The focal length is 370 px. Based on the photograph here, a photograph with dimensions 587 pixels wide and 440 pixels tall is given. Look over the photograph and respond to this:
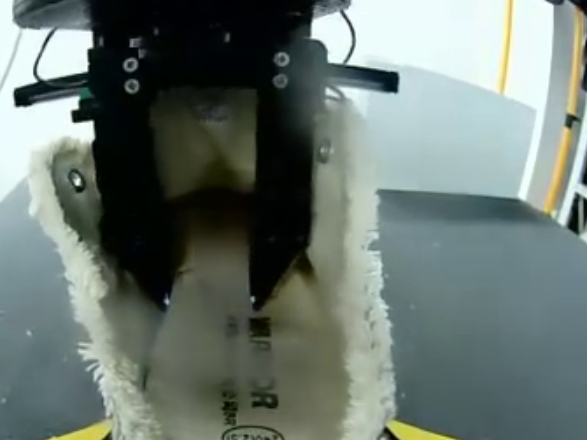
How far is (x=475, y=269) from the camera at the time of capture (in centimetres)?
25.5

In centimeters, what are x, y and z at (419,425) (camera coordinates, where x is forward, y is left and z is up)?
(12.4, -5.2, -7.7)

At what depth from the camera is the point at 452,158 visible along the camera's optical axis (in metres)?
0.417

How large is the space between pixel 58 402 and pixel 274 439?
0.296 ft

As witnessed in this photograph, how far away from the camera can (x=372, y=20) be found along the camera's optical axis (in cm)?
149.4

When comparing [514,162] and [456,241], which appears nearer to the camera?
[456,241]

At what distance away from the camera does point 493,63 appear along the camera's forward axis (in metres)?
1.679

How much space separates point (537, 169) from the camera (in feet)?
6.092

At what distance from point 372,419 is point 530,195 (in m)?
2.333

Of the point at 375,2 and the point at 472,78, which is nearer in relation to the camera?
the point at 375,2

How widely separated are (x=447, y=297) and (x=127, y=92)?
20.4 cm

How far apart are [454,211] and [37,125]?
61.34 inches

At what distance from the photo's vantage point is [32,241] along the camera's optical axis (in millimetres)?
234

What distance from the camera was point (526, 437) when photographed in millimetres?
117

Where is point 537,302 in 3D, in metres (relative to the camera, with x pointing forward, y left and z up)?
(0.223, -0.179, -0.049)

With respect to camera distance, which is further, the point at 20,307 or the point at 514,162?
the point at 514,162

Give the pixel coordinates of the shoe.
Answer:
(356, 283)

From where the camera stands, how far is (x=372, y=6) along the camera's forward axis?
1462 mm
